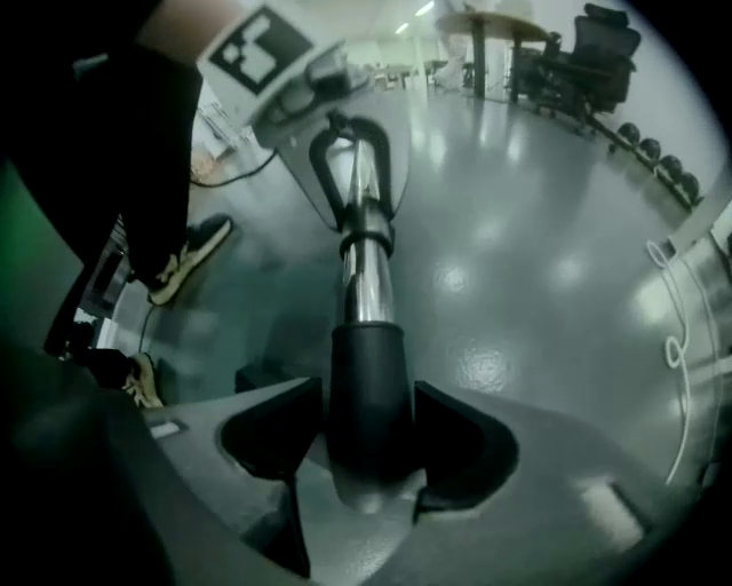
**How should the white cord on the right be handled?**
Gently; untangle it without yanking.

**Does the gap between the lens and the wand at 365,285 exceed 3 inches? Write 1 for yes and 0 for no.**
1

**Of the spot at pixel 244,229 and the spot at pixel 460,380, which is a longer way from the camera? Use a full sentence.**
Comparing the spot at pixel 460,380 and the spot at pixel 244,229, the more distant object is the spot at pixel 244,229.

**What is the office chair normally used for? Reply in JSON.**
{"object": "office chair", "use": "sitting at a desk or table"}

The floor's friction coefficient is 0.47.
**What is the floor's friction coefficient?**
The floor's friction coefficient is 0.47.

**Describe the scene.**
A gripper holds a chrome tube with a black sleeve above a shiny grey-green floor in a large indoor room. A person in dark trousers and sneakers stands on the left, near a black-and-white square marker. A round table, an office chair and a row of dark round objects are in the background on the right.

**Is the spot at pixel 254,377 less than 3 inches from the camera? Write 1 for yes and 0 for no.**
0

